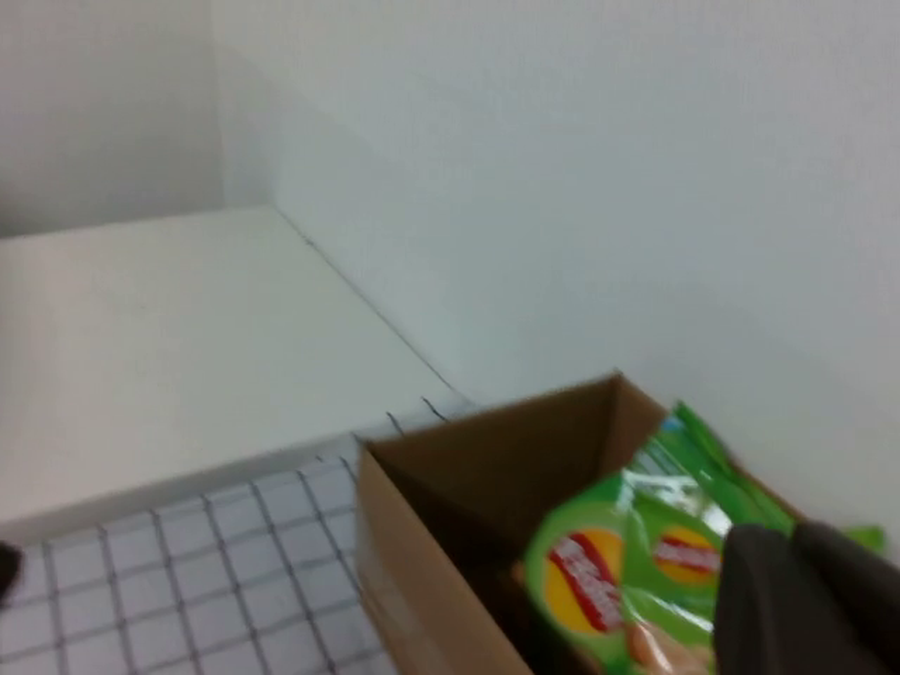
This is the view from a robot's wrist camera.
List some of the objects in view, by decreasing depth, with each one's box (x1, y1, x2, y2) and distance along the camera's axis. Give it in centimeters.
brown cardboard box: [357, 375, 665, 675]; 63.5 cm
green snack bag: [525, 418, 731, 675]; 54.2 cm
green snack bag: [622, 495, 721, 675]; 50.7 cm

